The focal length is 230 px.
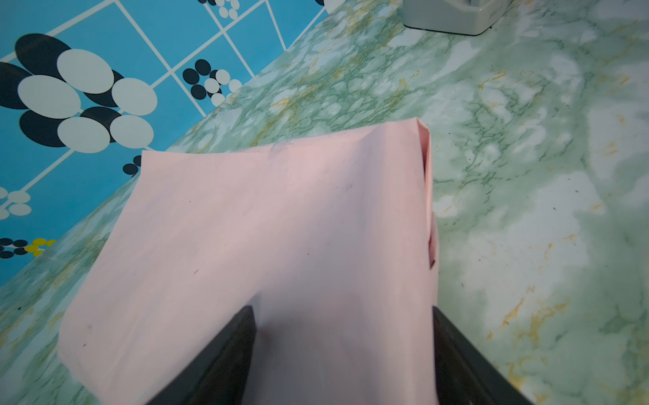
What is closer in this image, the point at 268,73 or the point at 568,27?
the point at 568,27

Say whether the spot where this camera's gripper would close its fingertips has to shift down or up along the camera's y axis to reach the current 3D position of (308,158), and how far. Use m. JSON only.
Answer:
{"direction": "up", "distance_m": 0.067}

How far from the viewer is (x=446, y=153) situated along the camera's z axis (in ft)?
0.629

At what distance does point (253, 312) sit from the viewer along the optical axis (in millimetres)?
96

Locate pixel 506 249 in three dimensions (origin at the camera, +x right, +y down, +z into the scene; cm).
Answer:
(10.4, 3.6, 14.1)

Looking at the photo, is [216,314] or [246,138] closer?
[216,314]

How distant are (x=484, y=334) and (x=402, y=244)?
0.088 metres

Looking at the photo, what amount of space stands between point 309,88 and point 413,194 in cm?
27.6

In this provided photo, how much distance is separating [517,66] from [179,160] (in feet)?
0.989

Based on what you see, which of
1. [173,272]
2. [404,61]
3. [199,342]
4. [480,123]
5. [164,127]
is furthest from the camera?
[164,127]

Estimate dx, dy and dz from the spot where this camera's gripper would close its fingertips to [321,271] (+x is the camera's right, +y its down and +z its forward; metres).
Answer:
(-0.006, -0.018, 0.001)

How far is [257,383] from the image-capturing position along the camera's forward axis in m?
0.083

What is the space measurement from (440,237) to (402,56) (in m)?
0.224

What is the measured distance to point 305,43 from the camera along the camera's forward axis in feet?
1.353

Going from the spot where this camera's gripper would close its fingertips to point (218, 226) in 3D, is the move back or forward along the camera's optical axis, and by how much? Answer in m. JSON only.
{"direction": "forward", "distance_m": 0.034}

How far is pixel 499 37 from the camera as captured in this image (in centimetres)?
24.0

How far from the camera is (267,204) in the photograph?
4.90 inches

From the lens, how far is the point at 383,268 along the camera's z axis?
0.269 feet

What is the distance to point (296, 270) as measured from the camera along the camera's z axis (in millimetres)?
100

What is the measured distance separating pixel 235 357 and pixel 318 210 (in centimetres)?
6.1

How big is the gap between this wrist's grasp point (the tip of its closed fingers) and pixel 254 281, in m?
0.041

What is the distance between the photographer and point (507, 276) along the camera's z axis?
13.4 cm

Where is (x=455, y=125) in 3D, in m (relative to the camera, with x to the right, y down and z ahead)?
(0.104, -0.052, 0.203)

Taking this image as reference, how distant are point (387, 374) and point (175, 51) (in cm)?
49.3

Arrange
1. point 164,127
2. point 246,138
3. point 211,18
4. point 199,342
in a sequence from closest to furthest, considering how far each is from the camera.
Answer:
1. point 199,342
2. point 246,138
3. point 211,18
4. point 164,127

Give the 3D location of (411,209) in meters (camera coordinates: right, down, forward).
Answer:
(0.030, 0.008, 0.093)
